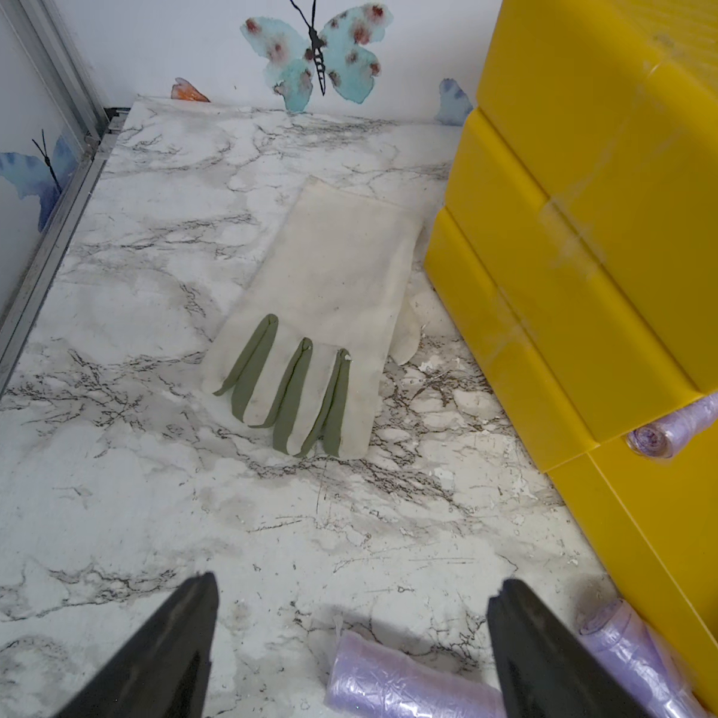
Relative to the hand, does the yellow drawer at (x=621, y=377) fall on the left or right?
Going by the photo, right.
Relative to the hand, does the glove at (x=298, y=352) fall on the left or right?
Going by the photo, left.
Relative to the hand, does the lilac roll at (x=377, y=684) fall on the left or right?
Going by the photo, right.
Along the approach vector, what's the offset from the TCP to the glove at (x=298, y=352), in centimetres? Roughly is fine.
Still 24 centimetres.
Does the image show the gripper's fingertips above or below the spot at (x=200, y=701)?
The gripper's fingertips appear above the spot at (x=200, y=701) in the image.
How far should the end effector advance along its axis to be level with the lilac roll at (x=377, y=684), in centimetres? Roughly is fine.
Approx. 7 centimetres.
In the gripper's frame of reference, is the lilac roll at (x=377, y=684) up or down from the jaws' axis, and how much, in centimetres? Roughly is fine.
It's 17 centimetres down.
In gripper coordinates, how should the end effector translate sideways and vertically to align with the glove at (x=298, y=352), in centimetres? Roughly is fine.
Move 4 centimetres left and 5 centimetres down.
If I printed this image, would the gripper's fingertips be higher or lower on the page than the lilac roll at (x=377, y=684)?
The gripper's fingertips are higher in the image.
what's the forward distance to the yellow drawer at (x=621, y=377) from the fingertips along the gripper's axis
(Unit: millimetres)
About 121 millimetres along the axis.
